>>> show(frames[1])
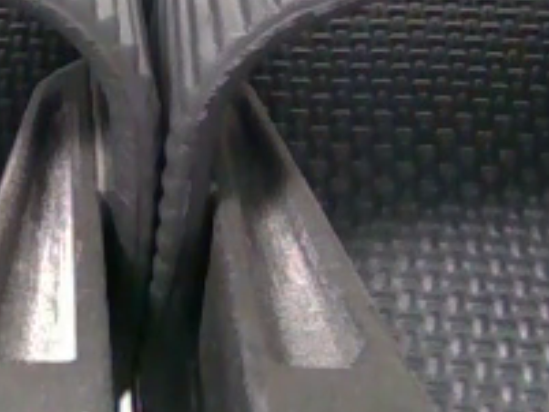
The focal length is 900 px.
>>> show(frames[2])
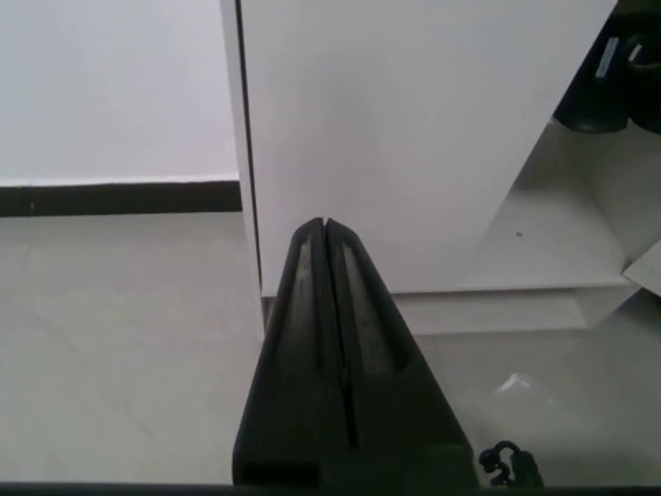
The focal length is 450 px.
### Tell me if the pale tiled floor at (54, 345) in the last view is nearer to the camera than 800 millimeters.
Yes.

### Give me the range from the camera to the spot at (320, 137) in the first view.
134 millimeters.

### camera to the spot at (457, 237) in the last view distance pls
421 millimeters.

